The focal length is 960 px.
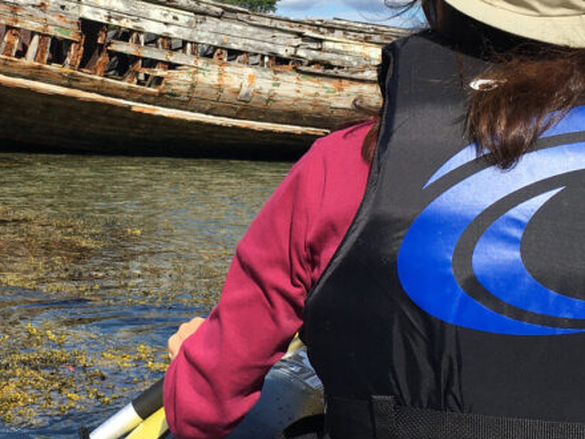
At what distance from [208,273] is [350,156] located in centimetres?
543

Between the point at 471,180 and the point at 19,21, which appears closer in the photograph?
the point at 471,180

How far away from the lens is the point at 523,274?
4.86ft

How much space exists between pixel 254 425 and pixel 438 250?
1.13 metres

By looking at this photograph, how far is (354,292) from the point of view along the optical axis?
1.54m

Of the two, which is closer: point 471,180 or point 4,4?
point 471,180

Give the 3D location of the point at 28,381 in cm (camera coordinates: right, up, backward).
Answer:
(-121, -73, -440)

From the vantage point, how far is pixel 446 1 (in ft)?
5.31

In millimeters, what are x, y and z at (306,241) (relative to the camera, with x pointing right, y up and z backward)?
(22, -35, -1623)

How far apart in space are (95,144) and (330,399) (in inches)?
539

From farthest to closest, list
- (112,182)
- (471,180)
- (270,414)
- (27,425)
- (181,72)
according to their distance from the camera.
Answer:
(181,72) → (112,182) → (27,425) → (270,414) → (471,180)

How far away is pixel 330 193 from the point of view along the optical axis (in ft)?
5.25

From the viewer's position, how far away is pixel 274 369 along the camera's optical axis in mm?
2852

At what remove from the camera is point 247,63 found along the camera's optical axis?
15.2 m

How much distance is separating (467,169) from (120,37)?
1323cm

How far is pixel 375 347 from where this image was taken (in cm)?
155

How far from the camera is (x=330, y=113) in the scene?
53.3 feet

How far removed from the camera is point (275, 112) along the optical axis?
15651 millimetres

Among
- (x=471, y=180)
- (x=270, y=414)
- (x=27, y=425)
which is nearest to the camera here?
(x=471, y=180)

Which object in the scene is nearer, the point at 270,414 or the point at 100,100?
the point at 270,414

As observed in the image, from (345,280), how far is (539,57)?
49cm

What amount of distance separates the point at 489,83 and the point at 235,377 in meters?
0.70

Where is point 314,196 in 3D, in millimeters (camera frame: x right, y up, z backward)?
(35, 40, -1609)
